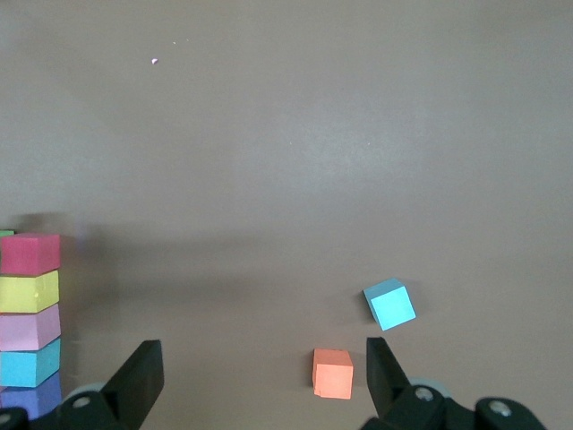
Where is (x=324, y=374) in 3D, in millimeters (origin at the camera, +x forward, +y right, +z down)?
(588, 61, 270)

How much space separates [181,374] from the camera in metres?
0.636

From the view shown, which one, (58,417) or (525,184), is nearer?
(58,417)

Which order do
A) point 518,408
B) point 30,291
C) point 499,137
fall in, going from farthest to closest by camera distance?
point 499,137, point 30,291, point 518,408

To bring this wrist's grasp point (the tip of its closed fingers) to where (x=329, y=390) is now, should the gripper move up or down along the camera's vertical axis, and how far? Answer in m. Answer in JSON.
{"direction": "down", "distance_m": 0.237}

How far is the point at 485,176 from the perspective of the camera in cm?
61.5

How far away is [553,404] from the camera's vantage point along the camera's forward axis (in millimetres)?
653

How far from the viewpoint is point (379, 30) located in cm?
59.1

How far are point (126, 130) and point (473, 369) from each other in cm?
76.6

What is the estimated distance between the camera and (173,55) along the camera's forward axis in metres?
0.587

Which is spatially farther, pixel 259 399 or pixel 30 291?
pixel 259 399

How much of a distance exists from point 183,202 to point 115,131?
17.1 centimetres

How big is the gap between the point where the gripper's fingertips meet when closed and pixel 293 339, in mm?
499

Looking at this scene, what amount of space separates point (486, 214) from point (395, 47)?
1.104 feet

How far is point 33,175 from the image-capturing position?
23.61 inches

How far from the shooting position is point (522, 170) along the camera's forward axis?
24.20 inches

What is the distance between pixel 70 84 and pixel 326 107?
0.441 m

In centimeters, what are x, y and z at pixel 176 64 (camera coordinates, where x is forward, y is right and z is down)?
(58.9, -19.1, -25.9)

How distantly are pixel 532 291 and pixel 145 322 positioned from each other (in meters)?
0.713

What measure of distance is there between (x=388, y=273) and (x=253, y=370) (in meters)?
0.305

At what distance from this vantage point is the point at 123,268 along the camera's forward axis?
24.30 inches

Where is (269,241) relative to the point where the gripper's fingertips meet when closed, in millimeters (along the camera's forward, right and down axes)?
(455, -24, -15)

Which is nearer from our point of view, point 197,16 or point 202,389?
point 197,16

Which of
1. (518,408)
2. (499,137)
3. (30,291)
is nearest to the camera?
(518,408)

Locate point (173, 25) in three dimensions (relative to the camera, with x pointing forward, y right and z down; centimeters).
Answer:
(58.3, -19.6, -32.4)

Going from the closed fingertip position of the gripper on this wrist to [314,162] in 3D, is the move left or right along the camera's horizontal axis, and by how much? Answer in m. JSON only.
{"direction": "right", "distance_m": 0.056}

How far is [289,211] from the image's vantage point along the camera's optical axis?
0.614 m
